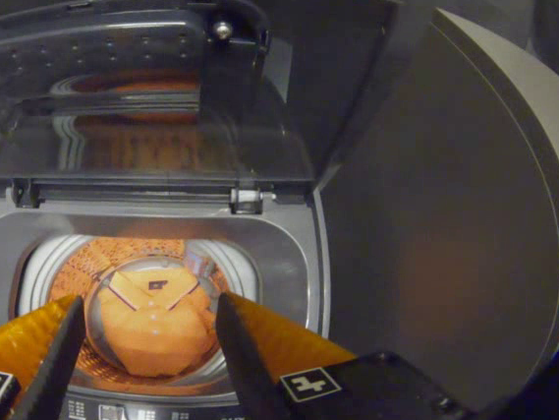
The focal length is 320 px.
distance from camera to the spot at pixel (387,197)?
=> 0.306 m
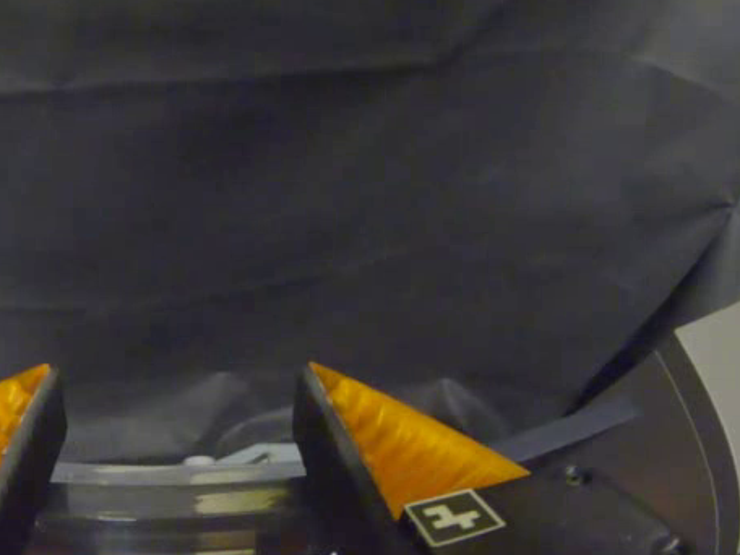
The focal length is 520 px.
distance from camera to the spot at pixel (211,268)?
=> 0.487 m
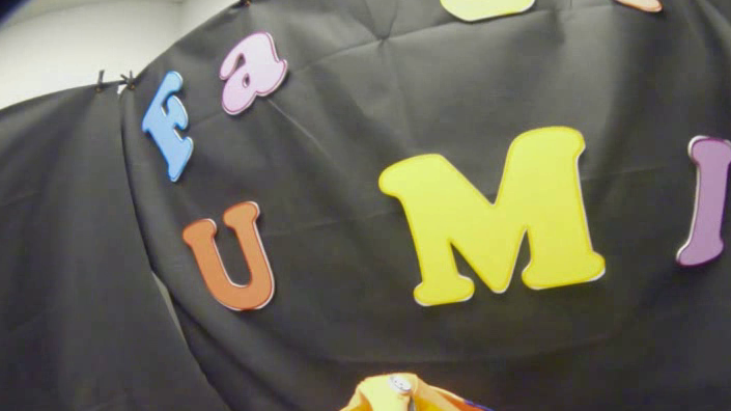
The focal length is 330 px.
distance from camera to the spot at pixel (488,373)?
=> 0.558 m
